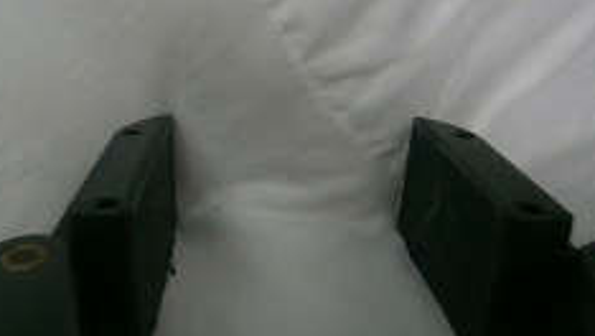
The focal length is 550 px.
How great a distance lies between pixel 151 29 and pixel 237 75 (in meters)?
0.031

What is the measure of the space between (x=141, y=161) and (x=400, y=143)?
0.078 meters

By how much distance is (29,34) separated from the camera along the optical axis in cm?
15.9

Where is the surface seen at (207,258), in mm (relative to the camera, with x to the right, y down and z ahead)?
(-24, 23, 143)

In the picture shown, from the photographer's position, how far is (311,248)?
14.4 centimetres

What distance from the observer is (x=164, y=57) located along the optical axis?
0.530ft

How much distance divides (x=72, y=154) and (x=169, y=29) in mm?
47

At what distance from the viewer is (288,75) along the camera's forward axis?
16.1 cm

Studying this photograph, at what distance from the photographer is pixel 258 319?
0.132m

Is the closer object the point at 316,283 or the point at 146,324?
the point at 146,324

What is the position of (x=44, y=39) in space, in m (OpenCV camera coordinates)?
(-0.078, -0.039, 0.160)

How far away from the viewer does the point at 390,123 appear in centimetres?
15.3

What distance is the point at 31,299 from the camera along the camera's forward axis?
6.4 centimetres

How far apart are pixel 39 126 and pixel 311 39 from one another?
8.4 cm

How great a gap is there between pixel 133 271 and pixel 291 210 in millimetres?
77

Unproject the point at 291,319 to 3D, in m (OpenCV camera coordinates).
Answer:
(-0.002, 0.035, 0.131)

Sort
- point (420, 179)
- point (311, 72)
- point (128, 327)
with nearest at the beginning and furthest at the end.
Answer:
point (128, 327), point (420, 179), point (311, 72)

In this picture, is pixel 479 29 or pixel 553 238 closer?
pixel 553 238

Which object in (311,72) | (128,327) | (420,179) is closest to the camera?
(128,327)

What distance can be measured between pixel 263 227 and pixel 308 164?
22mm

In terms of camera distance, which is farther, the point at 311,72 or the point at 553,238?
the point at 311,72

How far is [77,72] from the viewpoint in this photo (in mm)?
159

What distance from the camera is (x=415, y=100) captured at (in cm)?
15.4
